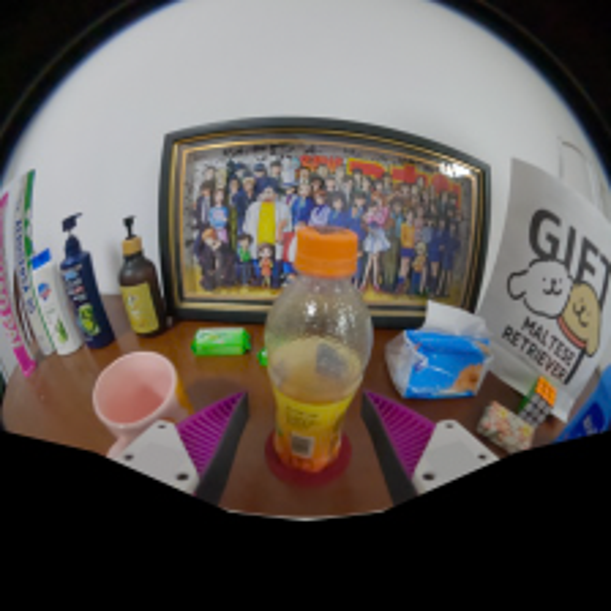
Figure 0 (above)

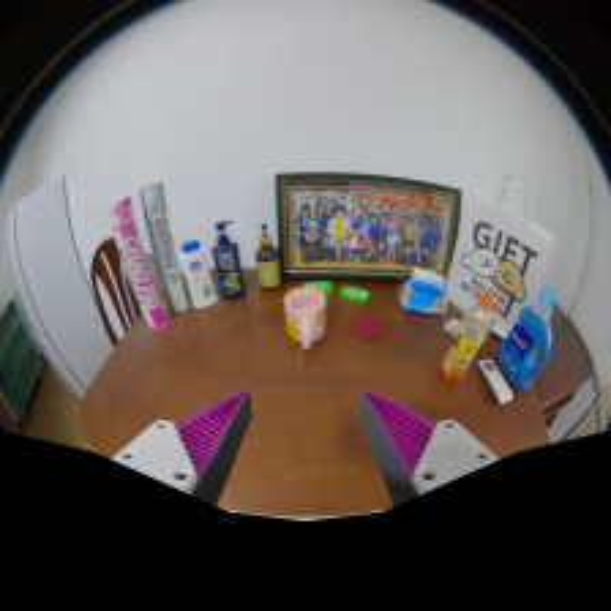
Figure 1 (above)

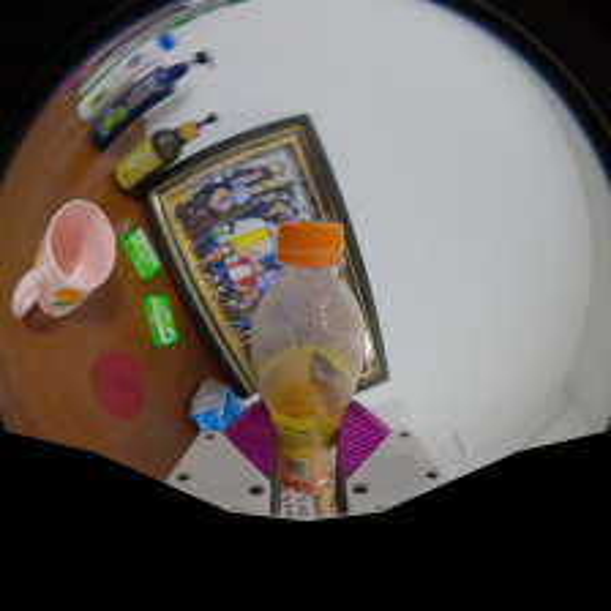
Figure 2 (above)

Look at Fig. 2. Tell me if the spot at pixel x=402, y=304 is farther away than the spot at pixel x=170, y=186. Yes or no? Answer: yes
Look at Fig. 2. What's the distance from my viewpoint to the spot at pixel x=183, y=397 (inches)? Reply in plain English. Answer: The distance between the camera and the spot at pixel x=183, y=397 comes out to 13.5 in.
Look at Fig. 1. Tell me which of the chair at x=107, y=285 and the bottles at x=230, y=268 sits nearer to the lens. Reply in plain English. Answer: For the chair at x=107, y=285 versus the bottles at x=230, y=268, closer to the camera is the bottles.
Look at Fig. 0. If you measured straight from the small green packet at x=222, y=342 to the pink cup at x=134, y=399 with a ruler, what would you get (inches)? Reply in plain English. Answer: Measured point to point, the small green packet at x=222, y=342 and the pink cup at x=134, y=399 are 6.4 in apart.
